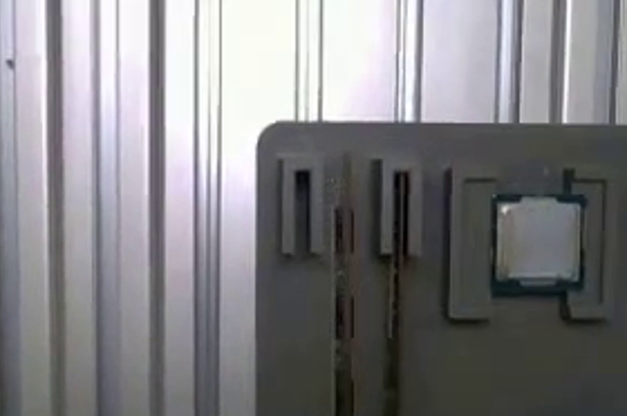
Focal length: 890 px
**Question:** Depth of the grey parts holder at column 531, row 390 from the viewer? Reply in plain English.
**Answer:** The depth of the grey parts holder at column 531, row 390 is 35.0 cm.

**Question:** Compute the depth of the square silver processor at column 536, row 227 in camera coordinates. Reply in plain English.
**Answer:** Measured from the camera, the square silver processor at column 536, row 227 is 33.3 cm away.

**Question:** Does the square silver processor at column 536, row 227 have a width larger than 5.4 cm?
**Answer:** no

